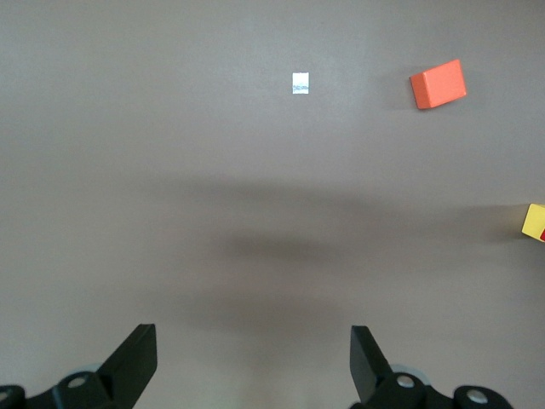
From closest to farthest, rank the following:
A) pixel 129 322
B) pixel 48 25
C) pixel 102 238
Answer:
1. pixel 48 25
2. pixel 102 238
3. pixel 129 322

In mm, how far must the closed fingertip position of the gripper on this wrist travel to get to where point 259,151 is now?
381

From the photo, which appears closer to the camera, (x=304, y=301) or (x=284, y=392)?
(x=304, y=301)

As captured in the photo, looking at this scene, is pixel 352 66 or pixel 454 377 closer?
pixel 352 66

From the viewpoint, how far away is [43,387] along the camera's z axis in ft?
2.17

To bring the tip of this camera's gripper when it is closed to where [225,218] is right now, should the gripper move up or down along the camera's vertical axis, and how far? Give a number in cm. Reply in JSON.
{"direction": "up", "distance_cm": 4.5}

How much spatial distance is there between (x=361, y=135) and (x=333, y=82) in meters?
0.09

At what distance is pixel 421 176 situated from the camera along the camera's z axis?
0.52 m

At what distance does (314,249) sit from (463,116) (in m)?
0.30

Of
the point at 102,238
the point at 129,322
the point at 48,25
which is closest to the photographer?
the point at 48,25

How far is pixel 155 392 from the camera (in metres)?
0.66

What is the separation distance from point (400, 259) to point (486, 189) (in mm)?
173

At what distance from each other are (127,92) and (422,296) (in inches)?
23.13

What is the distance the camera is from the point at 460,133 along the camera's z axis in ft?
1.63

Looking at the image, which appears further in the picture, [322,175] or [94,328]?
[94,328]

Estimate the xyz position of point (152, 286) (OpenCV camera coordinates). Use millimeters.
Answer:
(-218, 140, 587)

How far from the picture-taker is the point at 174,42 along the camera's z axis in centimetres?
47.4

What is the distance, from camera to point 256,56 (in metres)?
0.47

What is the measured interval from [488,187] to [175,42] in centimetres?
52.4

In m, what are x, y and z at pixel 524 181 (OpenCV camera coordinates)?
(0.391, -0.042, 0.512)

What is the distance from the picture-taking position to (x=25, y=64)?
489 mm

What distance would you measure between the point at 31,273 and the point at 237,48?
1.744 feet

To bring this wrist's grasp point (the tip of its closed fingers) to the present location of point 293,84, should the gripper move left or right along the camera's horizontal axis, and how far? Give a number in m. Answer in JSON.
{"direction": "right", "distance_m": 0.037}

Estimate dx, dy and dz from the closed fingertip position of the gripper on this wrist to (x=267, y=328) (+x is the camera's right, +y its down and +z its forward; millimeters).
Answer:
(-3, 157, 437)

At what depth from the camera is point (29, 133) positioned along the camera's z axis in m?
0.52

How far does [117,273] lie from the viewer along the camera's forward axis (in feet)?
1.91

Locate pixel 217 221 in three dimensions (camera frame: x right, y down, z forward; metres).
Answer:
(-0.095, 0.021, 0.548)
